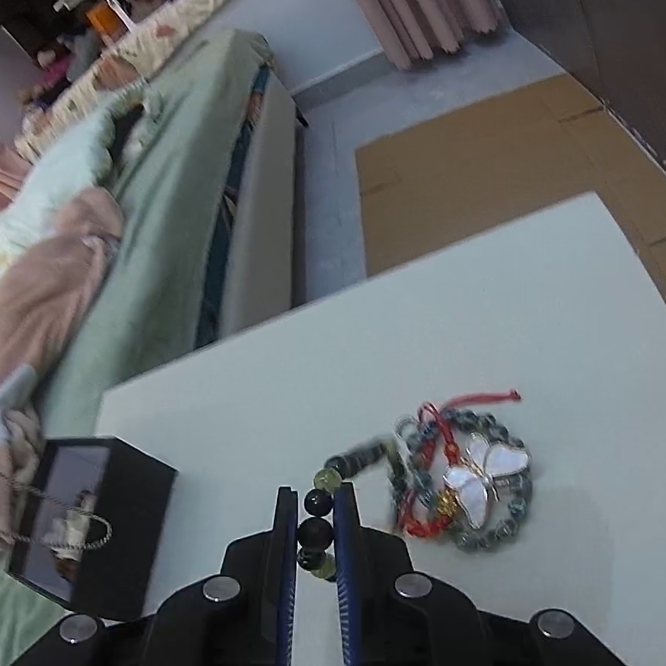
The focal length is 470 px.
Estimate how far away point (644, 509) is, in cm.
15.4
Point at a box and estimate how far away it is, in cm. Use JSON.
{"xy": [102, 482], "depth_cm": 26.8}
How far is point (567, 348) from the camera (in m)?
0.209
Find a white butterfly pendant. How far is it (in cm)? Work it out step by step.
Pixel: (486, 468)
Opposite edges: (459, 504), (506, 443)
Span in pixels = sqrt((506 - 459)^2 + (504 - 443)^2) = 77 px
Actual span ≈ 3.4 cm
Distance from the camera = focal length * actual span / span in pixels = 470 * 3.4 / 77 = 20.8 cm
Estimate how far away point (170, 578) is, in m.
0.276
